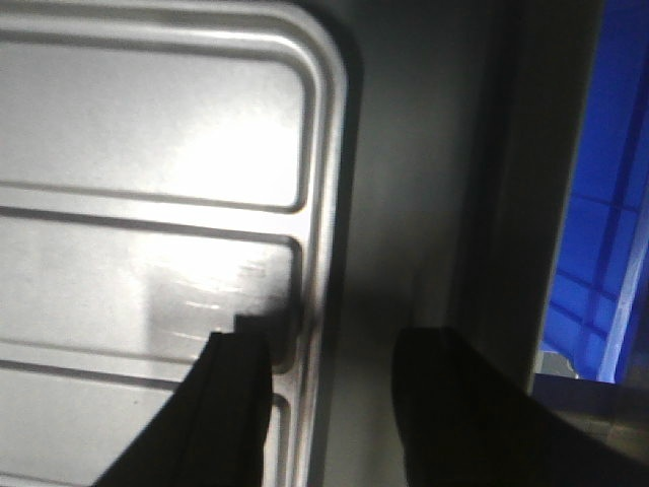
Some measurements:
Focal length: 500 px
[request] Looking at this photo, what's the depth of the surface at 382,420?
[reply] Looks like 13.9 cm.
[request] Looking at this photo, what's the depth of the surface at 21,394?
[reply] Looks like 14.8 cm.
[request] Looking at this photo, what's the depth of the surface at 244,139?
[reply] Looks like 12.2 cm.
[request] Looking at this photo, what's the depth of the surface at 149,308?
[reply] Looks like 13.7 cm.
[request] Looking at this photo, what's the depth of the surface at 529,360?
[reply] Looks like 12.2 cm.
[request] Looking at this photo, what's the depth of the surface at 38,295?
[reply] Looks like 13.9 cm.
